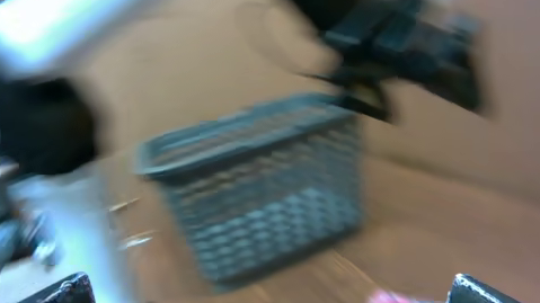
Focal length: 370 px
Q1. Can you tell how far the spot at pixel column 486, row 242 is from the camera (centimeters)? Tell me briefly.
A1. 67.5 centimetres.

Q2. Roughly how much farther back than the spot at pixel column 401, row 16 is the spot at pixel column 384, row 281 (centimeters)? Tell me briefly.
A2. The spot at pixel column 384, row 281 sits 34.2 centimetres further back.

Q3. Depth check: is the spot at pixel column 282, row 186 in front of the spot at pixel column 60, row 151 from the camera's point of view?
A3. No.

